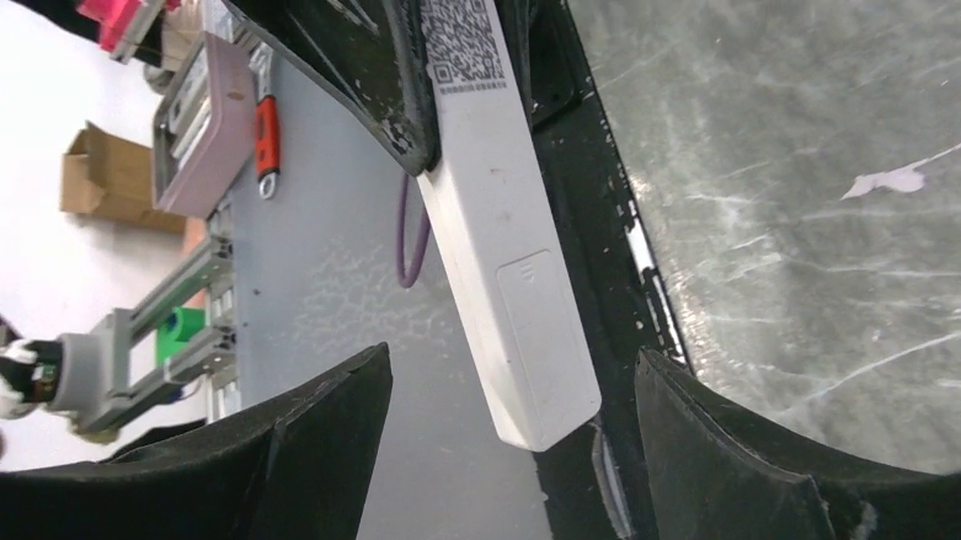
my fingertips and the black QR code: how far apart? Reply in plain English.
The gap between the jaw tips and the black QR code is about 8.6 cm.
